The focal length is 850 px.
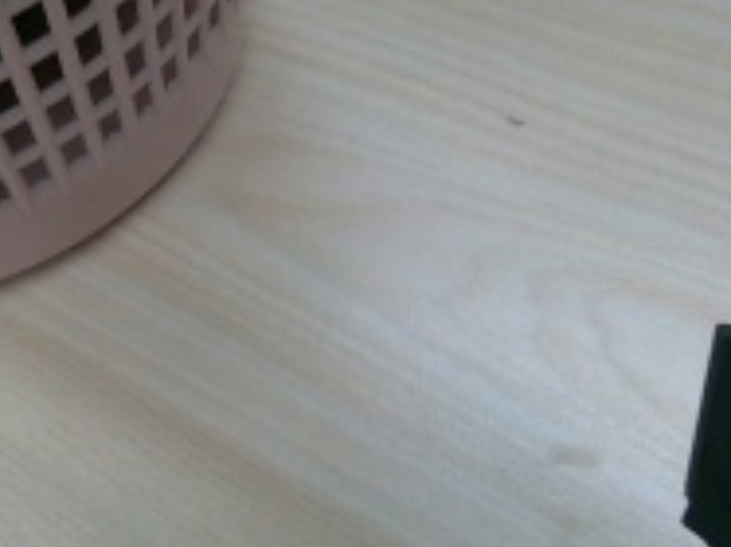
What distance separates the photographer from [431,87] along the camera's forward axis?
0.233m

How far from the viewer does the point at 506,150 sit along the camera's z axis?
0.729ft

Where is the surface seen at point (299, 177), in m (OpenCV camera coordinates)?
(-0.017, -0.024, 0.216)

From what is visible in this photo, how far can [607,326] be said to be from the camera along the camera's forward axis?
196 mm

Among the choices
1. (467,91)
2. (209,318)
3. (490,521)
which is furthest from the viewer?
(467,91)

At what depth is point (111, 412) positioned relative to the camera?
0.181 metres

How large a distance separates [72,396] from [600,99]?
0.499ft

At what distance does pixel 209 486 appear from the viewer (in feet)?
0.568

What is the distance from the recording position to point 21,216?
0.178 meters

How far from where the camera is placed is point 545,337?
0.637ft

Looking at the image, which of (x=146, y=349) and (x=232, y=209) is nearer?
(x=146, y=349)

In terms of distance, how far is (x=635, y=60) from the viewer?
0.783ft

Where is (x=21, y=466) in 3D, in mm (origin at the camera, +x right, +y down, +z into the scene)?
(-74, 42, 174)

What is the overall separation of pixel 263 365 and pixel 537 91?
0.344ft

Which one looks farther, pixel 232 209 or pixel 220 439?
pixel 232 209

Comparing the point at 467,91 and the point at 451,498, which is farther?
the point at 467,91

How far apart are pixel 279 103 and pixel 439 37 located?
4.9 cm

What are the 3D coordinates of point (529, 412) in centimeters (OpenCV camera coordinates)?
(3.4, 2.9, 18.5)

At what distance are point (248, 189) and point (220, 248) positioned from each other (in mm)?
18

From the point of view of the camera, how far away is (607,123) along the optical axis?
0.227m

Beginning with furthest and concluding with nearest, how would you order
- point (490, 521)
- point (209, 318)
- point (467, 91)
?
point (467, 91) > point (209, 318) > point (490, 521)

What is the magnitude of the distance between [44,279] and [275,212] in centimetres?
5.9

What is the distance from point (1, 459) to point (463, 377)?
0.102m
